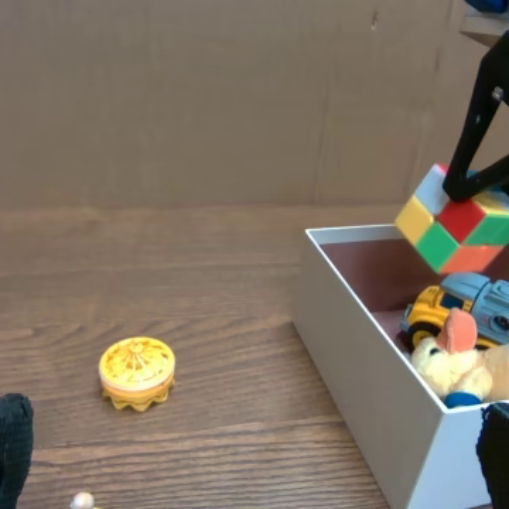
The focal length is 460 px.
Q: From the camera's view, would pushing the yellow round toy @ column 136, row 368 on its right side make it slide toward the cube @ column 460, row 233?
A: No
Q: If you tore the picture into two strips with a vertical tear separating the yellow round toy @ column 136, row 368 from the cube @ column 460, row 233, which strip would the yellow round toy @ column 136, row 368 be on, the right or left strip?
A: Left
